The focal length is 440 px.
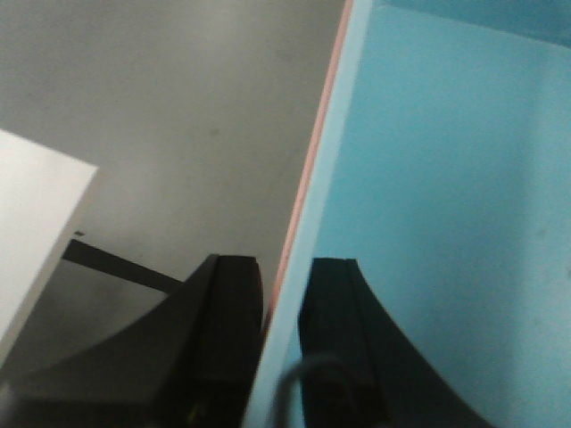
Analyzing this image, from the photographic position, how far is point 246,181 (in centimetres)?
122.8

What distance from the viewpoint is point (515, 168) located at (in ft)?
0.649

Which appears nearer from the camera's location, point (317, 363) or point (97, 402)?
point (97, 402)

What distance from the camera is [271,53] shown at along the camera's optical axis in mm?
1420

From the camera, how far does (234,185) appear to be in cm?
121.7

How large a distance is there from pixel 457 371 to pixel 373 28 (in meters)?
0.189

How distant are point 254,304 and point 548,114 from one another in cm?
19.3

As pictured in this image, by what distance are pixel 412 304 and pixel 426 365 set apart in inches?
5.43

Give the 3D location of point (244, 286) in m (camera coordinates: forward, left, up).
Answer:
(0.099, 0.007, -0.021)

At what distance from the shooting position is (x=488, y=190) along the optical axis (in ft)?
0.630

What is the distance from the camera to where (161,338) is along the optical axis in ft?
0.231

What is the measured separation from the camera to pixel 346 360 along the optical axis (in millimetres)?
77

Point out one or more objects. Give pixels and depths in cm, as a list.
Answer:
- blue tub (447, 178): 19.2 cm

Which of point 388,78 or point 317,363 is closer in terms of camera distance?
point 317,363

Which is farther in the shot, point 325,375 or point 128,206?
point 128,206

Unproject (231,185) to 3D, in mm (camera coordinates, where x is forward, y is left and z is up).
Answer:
(1217, 122, 24)

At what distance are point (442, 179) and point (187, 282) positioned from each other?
134 millimetres

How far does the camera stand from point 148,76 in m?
1.300
